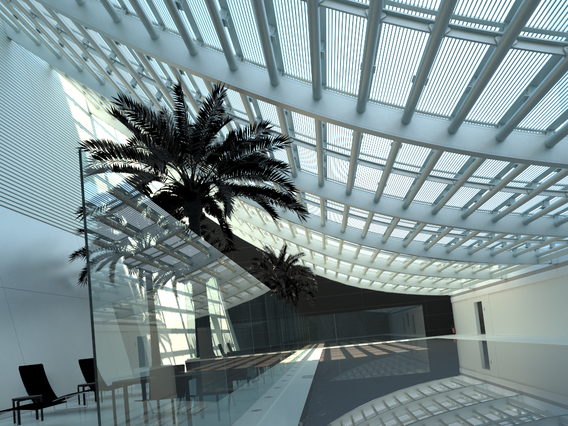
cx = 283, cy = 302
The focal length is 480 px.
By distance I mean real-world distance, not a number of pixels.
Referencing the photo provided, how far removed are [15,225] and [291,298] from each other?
26.9 m

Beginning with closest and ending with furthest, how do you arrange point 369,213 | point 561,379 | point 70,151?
point 561,379 < point 369,213 < point 70,151

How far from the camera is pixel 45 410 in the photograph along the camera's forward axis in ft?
38.8

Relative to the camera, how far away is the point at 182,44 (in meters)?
10.5

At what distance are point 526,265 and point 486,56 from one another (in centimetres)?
1692

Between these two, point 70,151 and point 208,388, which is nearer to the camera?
point 208,388

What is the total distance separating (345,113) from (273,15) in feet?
7.88

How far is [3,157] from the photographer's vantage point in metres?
14.6

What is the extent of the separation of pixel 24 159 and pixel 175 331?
14009mm

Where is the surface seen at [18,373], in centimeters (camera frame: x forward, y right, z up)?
(1198, -659, -175)

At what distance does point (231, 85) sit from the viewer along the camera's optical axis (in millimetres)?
10360

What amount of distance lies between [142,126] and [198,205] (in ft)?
6.46

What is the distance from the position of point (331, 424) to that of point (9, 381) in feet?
28.7

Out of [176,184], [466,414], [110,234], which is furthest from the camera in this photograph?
[176,184]

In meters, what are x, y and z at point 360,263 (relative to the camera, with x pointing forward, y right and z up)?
(28.03, 4.42, 2.31)

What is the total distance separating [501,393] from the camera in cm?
784

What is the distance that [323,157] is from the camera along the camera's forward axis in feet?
47.6

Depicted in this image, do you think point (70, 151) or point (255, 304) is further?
point (70, 151)

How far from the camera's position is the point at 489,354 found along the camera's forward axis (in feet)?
52.2

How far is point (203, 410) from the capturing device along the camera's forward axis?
5.70 meters

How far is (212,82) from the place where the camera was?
10608mm

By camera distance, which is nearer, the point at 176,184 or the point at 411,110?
the point at 411,110

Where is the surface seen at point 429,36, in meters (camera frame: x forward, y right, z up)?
(7.66, 2.31, 4.22)
